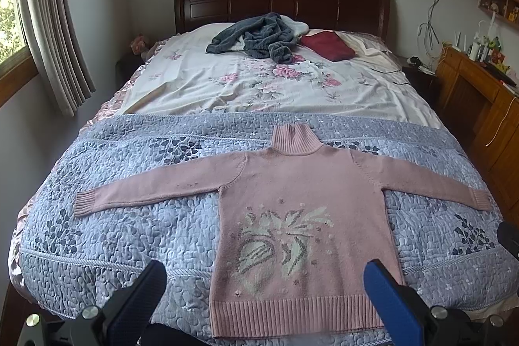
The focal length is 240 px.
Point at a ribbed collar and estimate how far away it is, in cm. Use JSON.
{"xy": [291, 138], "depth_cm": 80.5}
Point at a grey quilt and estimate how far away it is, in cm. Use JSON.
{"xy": [269, 37], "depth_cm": 123.6}
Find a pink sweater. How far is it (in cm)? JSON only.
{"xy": [302, 207], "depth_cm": 60.4}
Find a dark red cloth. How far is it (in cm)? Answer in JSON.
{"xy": [327, 44], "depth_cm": 131.8}
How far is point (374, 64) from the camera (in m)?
1.289
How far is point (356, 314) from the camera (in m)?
0.430
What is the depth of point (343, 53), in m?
1.300
